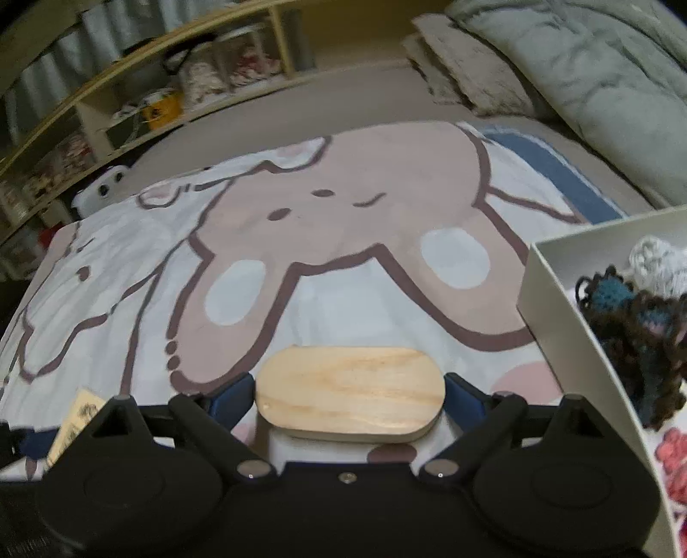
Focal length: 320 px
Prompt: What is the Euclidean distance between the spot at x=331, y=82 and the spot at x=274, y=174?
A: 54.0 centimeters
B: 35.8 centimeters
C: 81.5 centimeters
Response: A: 54.0 centimeters

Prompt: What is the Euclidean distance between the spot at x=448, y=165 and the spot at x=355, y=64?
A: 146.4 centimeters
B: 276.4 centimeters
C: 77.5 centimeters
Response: C: 77.5 centimeters

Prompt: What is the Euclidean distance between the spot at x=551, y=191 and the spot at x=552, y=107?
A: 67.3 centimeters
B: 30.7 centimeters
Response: B: 30.7 centimeters

